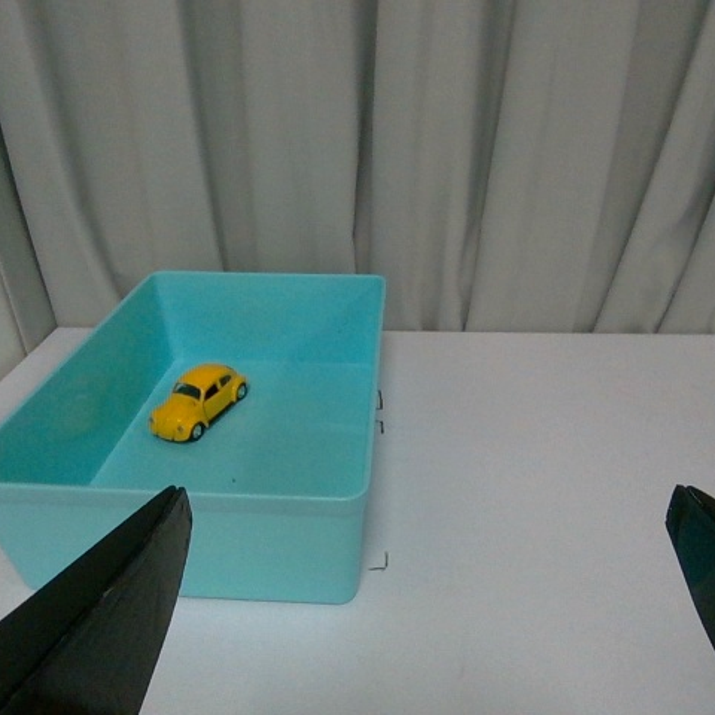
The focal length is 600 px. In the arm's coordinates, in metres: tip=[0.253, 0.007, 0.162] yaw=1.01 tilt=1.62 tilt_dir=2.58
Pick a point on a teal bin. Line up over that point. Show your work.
Teal bin: pixel (270, 547)
Where the gripper would land: below the image
Gap right in the image ≈ -0.058 m
Gap up in the image ≈ 0.170 m
Image right, in the arm's axes = (cos(yaw), sin(yaw)) = (cos(1.01), sin(1.01)) = (0.532, 0.847)
Image up, in the arm's axes = (-sin(yaw), cos(yaw)) = (-0.847, 0.532)
Move = gap right * image right + gap up * image up = -0.058 * (0.532, 0.847) + 0.170 * (-0.847, 0.532) = (-0.175, 0.041) m
Target = tip + move = (0.253, 0.007) + (-0.175, 0.041) = (0.078, 0.048) m
Length of the move = sqrt((-0.175)^2 + 0.041^2) = 0.180 m
Lined up to begin with (within 0.02 m)? 0.180 >= 0.02, so no
